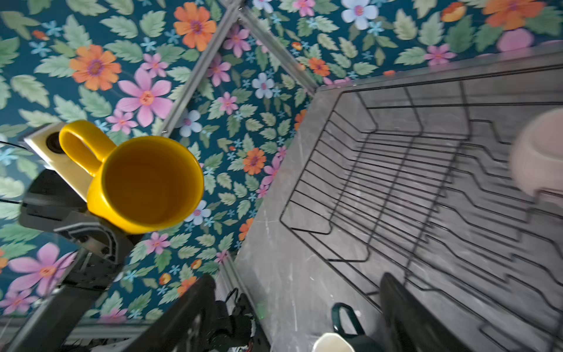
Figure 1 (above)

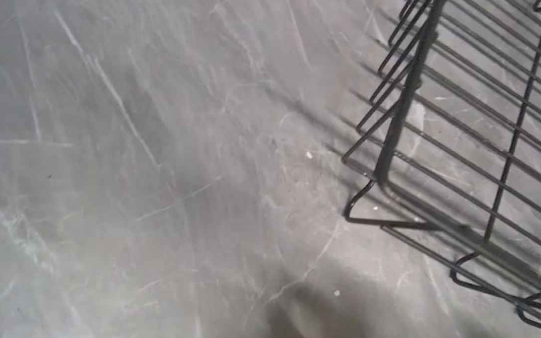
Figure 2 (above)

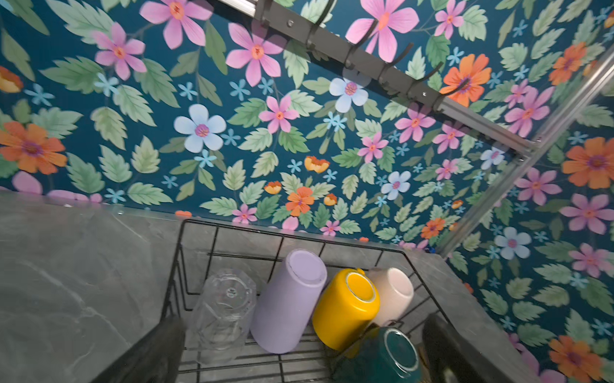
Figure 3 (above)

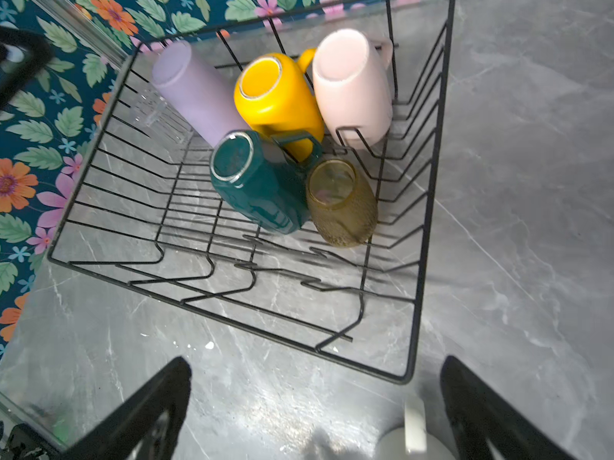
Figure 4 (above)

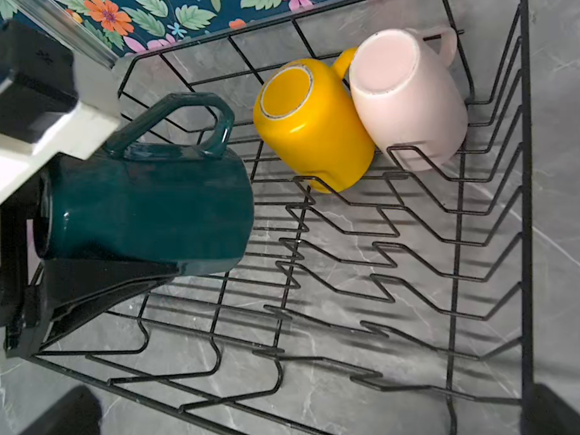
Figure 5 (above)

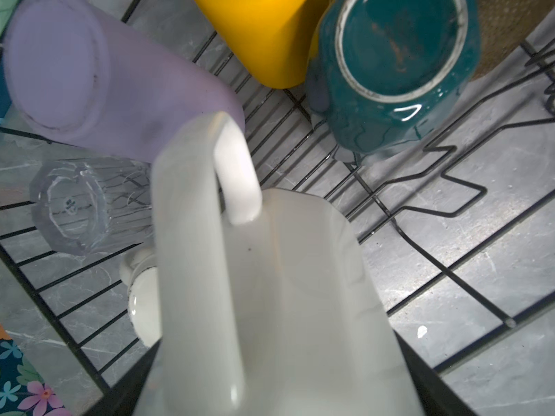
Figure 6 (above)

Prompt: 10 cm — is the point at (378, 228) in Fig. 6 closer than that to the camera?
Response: No

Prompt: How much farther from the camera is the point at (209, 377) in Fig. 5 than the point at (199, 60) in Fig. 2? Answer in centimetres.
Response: 17.9 cm

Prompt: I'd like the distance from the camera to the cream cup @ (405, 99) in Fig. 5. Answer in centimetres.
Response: Approximately 28.5 cm

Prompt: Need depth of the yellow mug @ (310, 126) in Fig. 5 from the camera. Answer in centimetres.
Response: Approximately 32.6 cm

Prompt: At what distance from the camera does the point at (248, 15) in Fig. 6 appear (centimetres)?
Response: Approximately 12.2 cm

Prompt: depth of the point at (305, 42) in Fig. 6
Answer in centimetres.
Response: Approximately 15.3 cm

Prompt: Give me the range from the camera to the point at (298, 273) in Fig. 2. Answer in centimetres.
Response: Approximately 24.8 cm

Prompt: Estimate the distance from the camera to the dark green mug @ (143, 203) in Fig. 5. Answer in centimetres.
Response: Approximately 23.8 cm

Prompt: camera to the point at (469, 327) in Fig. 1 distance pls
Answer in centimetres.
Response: Approximately 26.6 cm

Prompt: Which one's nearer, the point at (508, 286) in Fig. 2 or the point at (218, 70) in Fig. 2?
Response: The point at (218, 70) in Fig. 2

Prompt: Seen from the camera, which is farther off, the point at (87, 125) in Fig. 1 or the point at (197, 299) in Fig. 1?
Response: The point at (87, 125) in Fig. 1

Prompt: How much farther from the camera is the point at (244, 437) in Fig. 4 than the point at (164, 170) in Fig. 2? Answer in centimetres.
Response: 7.8 cm

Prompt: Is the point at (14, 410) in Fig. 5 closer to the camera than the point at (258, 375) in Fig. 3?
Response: No

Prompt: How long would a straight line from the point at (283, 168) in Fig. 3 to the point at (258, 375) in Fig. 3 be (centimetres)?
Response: Approximately 35.5 cm

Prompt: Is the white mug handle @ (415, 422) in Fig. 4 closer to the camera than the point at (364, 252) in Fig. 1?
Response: Yes

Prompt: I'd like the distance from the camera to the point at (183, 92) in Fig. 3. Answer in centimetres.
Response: Approximately 41.6 cm

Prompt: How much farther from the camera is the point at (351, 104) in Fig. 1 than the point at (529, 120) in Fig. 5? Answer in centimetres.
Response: 38.0 cm

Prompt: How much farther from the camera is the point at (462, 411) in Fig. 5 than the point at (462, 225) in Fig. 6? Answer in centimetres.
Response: 10.1 cm

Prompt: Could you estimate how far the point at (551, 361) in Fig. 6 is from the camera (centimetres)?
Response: Approximately 20.9 cm

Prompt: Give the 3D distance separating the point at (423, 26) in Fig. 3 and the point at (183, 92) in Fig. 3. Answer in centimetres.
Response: Approximately 44.7 cm

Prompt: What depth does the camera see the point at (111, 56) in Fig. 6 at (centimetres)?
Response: Approximately 10.5 cm

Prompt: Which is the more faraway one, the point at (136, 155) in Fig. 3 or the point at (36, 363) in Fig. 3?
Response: The point at (136, 155) in Fig. 3

